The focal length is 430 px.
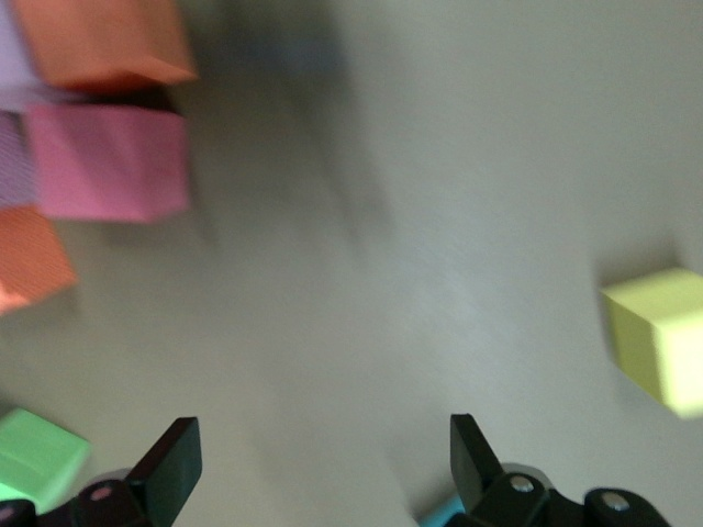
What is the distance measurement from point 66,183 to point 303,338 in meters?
0.18

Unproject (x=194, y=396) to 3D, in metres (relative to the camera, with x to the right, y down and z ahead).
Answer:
(-0.124, 0.102, 0.328)

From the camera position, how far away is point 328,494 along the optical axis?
352 mm

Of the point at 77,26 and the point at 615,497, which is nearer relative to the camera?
the point at 615,497

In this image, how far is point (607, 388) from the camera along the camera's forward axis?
1.059 feet

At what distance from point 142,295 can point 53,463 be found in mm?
145

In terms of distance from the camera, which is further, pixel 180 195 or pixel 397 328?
pixel 397 328

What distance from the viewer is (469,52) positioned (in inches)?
10.21

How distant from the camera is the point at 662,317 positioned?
264mm

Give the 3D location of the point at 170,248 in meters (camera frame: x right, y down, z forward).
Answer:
(-0.128, -0.012, 0.296)

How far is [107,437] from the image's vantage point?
339mm

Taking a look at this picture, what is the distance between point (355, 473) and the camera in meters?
0.35

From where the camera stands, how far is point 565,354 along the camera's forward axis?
1.034ft

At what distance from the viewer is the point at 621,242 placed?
29.1cm

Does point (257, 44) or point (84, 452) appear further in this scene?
point (84, 452)

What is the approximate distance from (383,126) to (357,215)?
0.06 metres

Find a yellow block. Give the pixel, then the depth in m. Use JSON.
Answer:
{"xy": [658, 336], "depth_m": 0.259}

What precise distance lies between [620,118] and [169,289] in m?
0.32

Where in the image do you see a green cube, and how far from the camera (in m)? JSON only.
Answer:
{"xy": [40, 455], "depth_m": 0.314}
